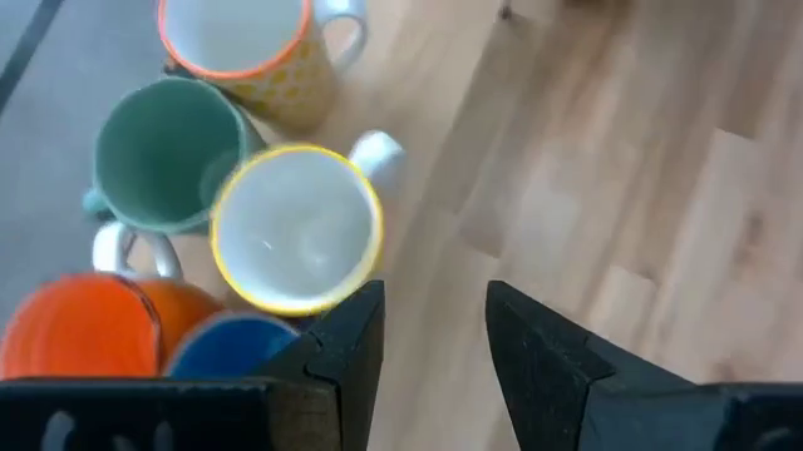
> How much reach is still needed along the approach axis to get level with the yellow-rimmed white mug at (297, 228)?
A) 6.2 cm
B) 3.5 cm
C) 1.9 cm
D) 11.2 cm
D) 11.2 cm
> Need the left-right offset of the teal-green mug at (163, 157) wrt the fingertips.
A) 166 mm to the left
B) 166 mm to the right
A) 166 mm to the left
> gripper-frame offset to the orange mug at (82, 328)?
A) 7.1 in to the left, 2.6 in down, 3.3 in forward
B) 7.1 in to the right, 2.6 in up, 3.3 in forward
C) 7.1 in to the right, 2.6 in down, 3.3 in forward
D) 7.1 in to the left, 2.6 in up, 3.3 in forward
A) 7.1 in to the left, 2.6 in down, 3.3 in forward
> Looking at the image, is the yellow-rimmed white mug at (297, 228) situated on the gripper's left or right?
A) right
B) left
B) left
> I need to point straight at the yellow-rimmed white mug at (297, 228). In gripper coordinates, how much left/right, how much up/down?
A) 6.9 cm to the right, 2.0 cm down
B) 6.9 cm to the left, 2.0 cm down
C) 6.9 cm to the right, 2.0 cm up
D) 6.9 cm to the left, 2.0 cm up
B) 6.9 cm to the left, 2.0 cm down
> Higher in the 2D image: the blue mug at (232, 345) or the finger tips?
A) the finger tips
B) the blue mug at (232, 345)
A) the finger tips
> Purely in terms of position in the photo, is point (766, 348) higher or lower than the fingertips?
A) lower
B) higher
A) lower
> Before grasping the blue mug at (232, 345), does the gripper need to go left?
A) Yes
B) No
A) Yes
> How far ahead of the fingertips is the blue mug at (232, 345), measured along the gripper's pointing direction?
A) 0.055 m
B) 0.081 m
B) 0.081 m
